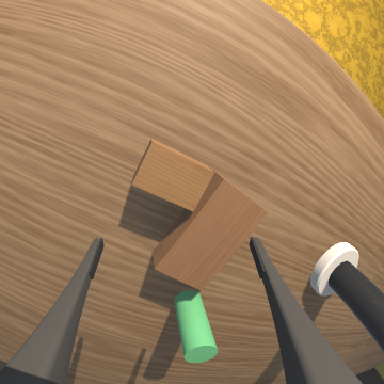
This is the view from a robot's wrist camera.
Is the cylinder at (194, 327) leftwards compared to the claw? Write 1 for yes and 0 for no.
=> 0
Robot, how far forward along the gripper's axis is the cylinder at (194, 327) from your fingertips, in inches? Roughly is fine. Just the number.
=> 1
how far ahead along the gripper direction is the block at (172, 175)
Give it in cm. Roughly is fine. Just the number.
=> 8
